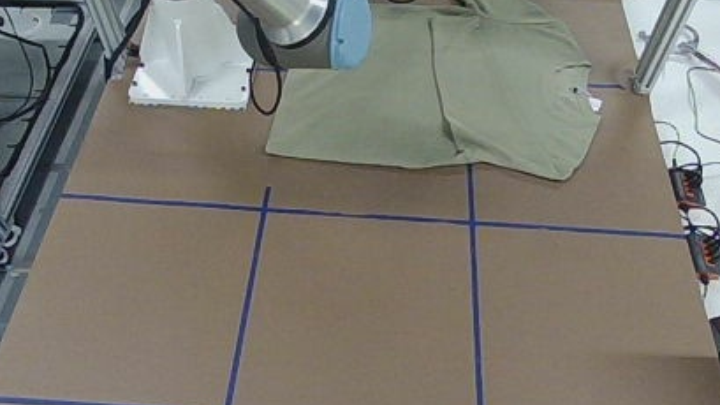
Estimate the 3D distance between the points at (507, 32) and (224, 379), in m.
1.051
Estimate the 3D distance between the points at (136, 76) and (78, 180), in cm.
29.8
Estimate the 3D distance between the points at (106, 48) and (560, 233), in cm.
103.0
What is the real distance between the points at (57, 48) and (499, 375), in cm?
228.8
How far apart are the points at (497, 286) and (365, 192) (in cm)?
31.3
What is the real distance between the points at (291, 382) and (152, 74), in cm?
79.2
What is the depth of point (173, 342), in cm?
109.0
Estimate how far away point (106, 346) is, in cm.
108.8
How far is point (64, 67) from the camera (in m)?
2.551
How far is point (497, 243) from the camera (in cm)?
121.4
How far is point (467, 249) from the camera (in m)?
1.202
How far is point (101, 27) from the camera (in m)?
1.376
